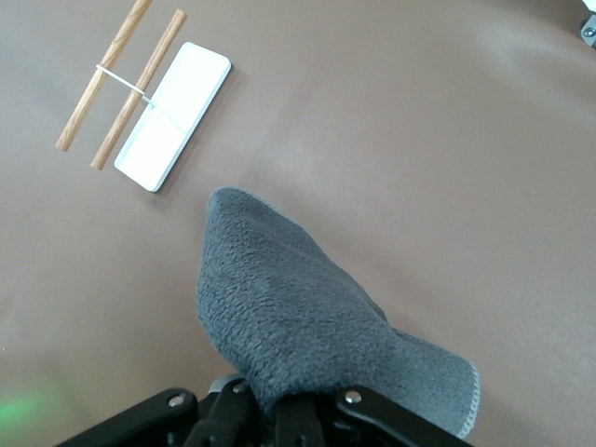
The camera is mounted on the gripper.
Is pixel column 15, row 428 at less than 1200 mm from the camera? yes
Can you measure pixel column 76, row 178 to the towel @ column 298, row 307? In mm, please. 644 mm
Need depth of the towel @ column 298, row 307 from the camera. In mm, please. 128 mm
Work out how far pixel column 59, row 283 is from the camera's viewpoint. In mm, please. 595 mm
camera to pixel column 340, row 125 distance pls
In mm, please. 481 mm
